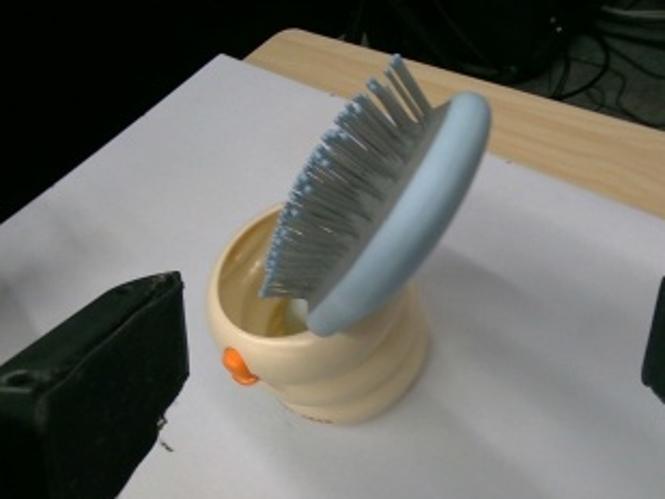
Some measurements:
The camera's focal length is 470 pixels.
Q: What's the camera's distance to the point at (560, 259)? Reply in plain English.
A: Maybe 28.9 cm.
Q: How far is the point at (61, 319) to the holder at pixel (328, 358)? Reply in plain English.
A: Around 30.0 cm, point to point.
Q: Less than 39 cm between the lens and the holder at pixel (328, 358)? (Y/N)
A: Y
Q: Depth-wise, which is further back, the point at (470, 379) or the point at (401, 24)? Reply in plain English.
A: Looks like the point at (401, 24).
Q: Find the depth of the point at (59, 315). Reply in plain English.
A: The depth is 40.7 cm.
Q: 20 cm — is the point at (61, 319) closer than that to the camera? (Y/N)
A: N
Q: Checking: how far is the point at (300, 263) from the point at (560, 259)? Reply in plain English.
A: I get 20.8 cm.
